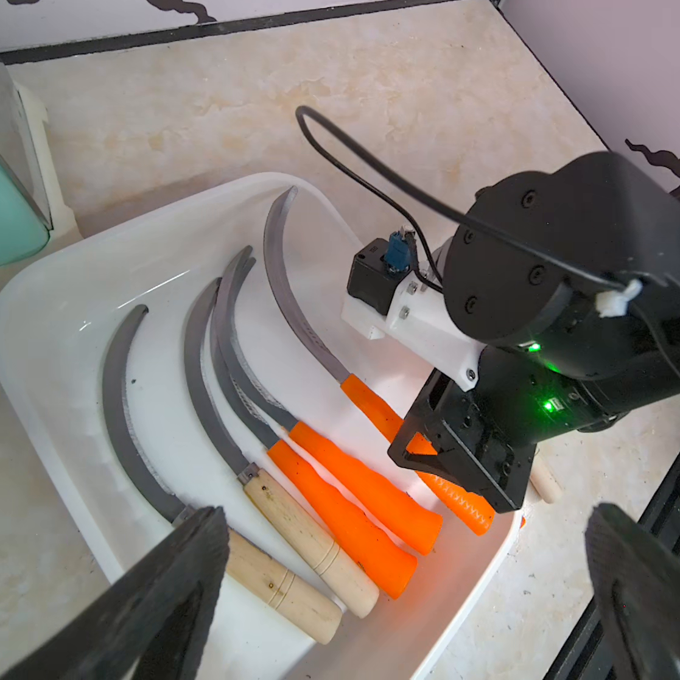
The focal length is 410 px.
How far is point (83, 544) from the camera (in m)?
0.275
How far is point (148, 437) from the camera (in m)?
0.307
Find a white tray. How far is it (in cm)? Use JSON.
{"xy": [148, 262], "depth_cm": 33.8}
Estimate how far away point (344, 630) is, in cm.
30.3
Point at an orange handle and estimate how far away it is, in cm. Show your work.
Location: (388, 564)
Opposite edges: (274, 462), (408, 582)
Span in the image = √((408 - 274)² + (582 - 462)²) = 180 px
Real span ≈ 13.4 cm
Distance from the camera = focal length × real span / span in the image = 410 × 13.4 / 180 = 30.5 cm
